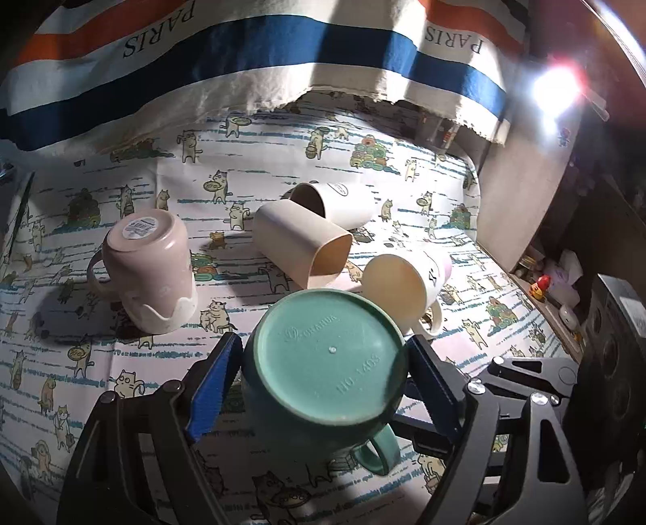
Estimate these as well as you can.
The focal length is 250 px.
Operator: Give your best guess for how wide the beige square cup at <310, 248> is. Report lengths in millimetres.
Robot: about 72 millimetres
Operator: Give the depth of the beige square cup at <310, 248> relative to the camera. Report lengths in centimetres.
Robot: about 23.8 centimetres
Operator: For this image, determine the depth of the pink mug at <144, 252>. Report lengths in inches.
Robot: about 5.8 inches
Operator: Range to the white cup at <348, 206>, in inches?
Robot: about 13.2 inches
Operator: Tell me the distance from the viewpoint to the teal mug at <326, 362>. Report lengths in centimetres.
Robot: about 10.0 centimetres
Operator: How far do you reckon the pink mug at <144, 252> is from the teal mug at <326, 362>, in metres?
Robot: about 0.149 metres
